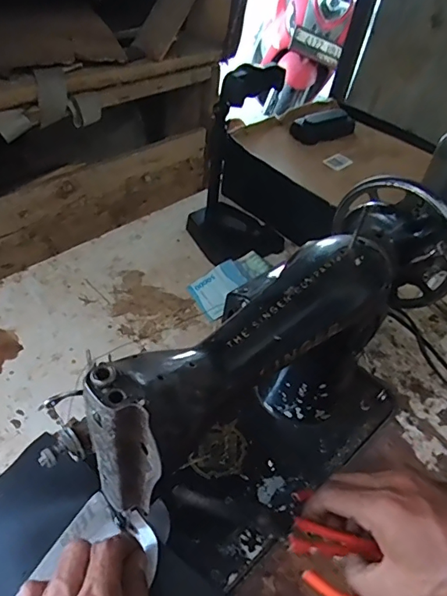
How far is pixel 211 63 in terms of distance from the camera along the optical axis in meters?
0.777

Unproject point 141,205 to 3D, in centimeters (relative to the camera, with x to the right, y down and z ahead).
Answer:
(-15.0, -17.1, 85.5)

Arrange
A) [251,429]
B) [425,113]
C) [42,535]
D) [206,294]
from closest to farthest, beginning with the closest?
[42,535] → [251,429] → [206,294] → [425,113]

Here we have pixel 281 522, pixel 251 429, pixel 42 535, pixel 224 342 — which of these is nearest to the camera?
pixel 224 342

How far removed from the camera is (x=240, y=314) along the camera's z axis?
337 millimetres

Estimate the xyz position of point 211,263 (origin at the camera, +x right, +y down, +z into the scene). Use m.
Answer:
(-0.016, -0.046, 0.625)

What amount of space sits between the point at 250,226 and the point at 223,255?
71mm

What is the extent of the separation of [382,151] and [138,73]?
39.1cm

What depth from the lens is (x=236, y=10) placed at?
0.760 metres

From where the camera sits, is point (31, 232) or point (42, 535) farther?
point (31, 232)

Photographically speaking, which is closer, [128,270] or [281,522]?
[281,522]

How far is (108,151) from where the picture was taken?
82.4 centimetres

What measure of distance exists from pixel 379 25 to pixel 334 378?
69.4 cm

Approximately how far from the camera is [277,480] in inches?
16.84

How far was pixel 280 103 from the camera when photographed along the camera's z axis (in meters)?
2.346

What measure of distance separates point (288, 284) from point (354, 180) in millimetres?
384

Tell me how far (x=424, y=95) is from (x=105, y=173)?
0.581 meters

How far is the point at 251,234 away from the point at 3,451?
409mm

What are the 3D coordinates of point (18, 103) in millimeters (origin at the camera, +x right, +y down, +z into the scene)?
(-264, -249, 598)

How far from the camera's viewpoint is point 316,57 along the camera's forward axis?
216.1 cm

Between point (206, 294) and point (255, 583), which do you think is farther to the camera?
point (206, 294)

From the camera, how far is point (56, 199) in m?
0.719

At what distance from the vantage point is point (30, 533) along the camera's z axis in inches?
14.41
